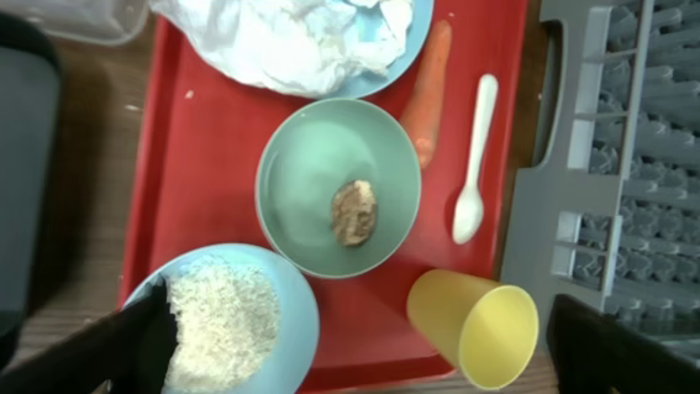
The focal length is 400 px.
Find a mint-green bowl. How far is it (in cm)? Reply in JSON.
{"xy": [340, 142], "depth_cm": 30.9}
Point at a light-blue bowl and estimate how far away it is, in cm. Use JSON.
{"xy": [279, 376], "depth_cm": 26.5}
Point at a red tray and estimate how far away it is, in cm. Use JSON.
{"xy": [214, 117], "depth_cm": 27.3}
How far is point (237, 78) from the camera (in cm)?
24.3
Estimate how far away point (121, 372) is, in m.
0.08
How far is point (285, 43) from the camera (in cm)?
25.1
